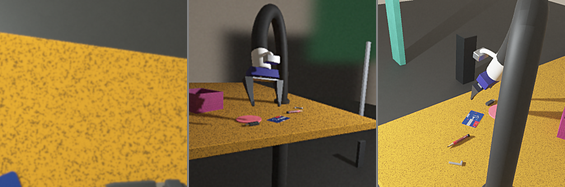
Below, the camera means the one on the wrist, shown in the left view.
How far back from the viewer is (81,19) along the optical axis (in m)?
1.098

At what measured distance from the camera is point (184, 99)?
0.223 meters

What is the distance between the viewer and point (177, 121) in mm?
217

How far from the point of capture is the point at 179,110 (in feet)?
0.721

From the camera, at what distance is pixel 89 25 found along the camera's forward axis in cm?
109.6

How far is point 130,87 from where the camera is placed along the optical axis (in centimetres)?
22.0

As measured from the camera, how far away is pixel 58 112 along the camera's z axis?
0.208 meters

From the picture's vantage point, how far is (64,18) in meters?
1.091

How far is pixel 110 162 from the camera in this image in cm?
20.3
